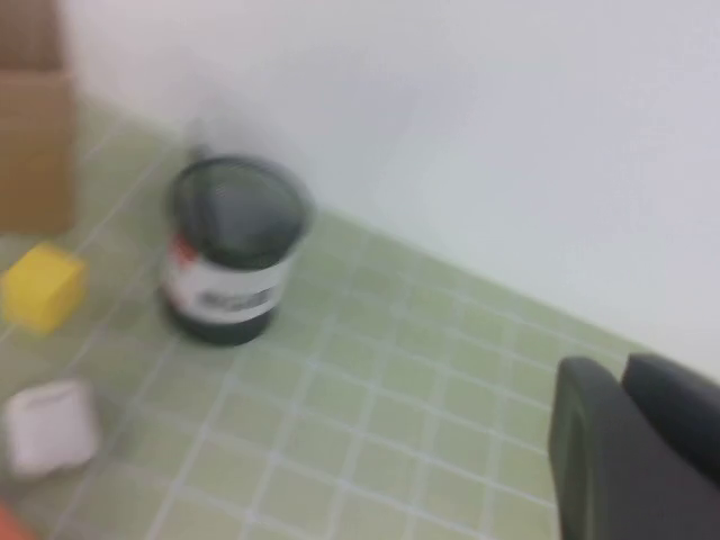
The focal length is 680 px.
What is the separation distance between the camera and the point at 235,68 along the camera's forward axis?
2.095 ft

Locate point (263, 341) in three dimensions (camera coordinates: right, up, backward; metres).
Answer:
(-0.081, -0.049, -0.588)

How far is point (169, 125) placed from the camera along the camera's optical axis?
2.300 feet

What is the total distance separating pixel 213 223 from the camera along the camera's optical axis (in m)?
0.51

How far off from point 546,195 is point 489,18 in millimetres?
168

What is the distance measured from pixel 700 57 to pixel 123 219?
0.51m

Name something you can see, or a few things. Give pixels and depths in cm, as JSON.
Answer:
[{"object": "yellow block", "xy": [43, 287], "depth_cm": 52.1}, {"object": "cup", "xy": [233, 250], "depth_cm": 49.8}]

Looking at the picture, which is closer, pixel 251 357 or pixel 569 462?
pixel 569 462

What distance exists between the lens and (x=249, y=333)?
0.57 metres

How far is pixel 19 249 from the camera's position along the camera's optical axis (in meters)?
0.58

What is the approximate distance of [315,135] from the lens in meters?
0.66

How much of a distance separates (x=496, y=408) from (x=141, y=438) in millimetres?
289

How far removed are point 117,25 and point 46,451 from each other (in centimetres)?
40.7

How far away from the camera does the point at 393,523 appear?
1.550 feet

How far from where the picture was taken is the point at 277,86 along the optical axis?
63.7 cm

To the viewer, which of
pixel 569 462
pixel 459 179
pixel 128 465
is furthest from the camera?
pixel 459 179

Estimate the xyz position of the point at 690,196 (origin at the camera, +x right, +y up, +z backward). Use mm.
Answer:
(284, 76, -590)
